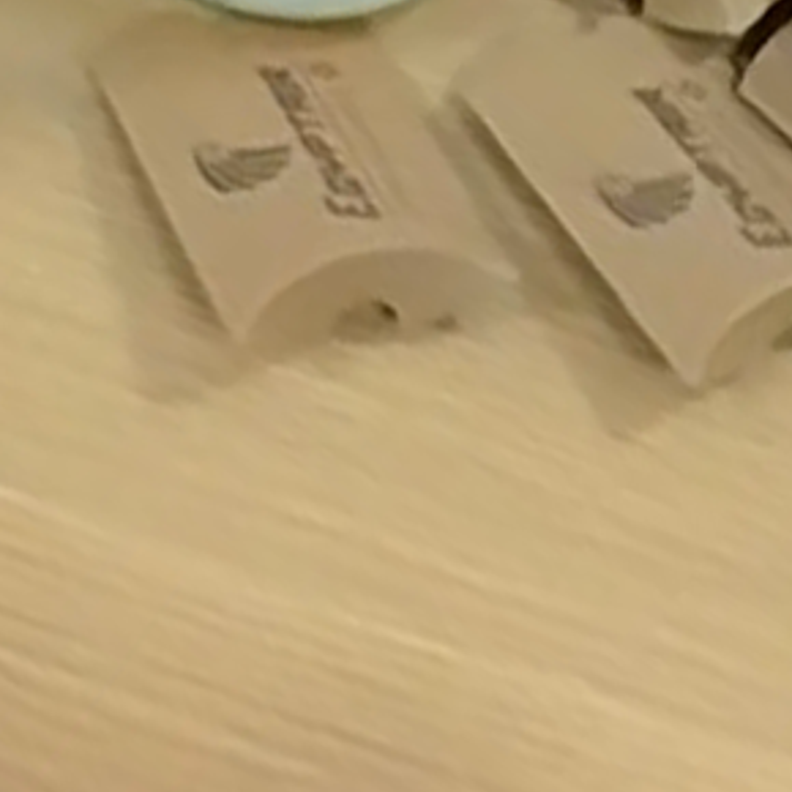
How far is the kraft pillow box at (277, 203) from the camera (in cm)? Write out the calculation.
Opposite edges: (155, 14), (325, 335)
Real size ~ 7.0 cm
Apparent size = sqrt((325 - 155)**2 + (335 - 14)**2) = 363 px
Focal length ~ 2030 px
Distance from the camera = focal length * real size / apparent size = 2030 * 7.0 / 363 = 39.1 cm
